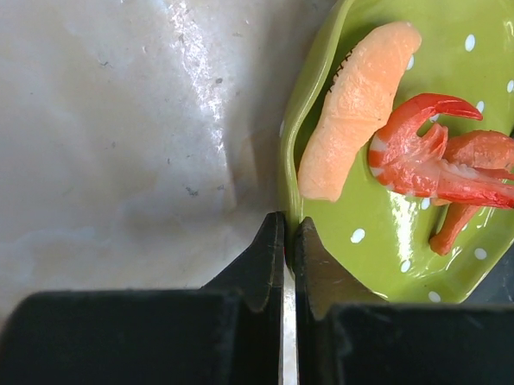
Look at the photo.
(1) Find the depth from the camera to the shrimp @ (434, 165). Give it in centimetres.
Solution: 15.9 centimetres
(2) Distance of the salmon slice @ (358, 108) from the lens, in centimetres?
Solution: 13.7 centimetres
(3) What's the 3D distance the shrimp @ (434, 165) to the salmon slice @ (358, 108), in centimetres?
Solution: 4.7 centimetres
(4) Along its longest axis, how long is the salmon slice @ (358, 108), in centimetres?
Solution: 7.3 centimetres
